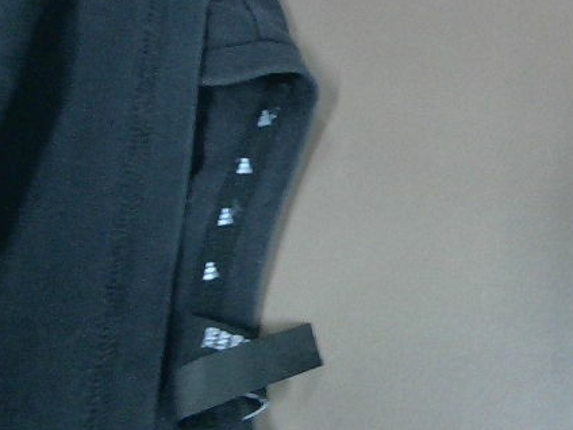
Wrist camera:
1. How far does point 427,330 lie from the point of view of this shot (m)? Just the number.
0.237
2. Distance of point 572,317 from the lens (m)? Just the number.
0.245
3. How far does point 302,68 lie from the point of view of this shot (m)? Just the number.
0.231
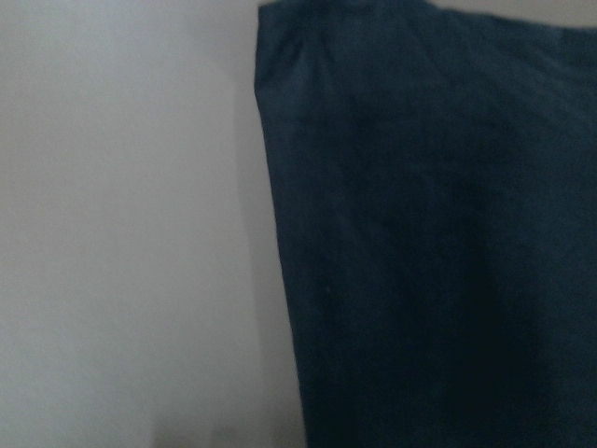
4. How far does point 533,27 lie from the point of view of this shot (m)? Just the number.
0.284
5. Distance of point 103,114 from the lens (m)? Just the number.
0.228
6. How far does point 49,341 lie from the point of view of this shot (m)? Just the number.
0.191
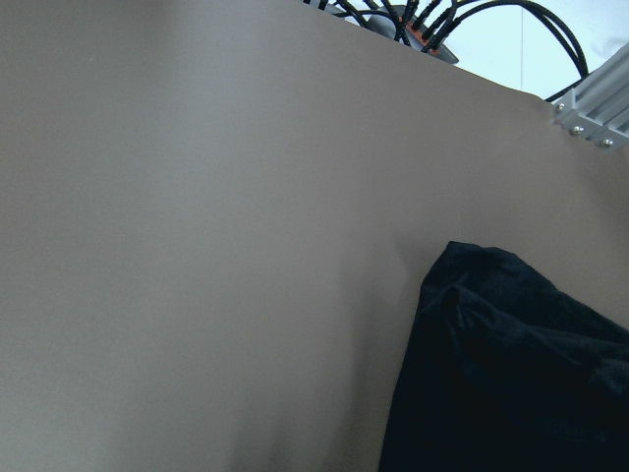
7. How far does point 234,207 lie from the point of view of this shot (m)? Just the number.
0.301
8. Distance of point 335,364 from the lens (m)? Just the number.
0.277
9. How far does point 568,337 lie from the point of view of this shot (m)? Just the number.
0.322
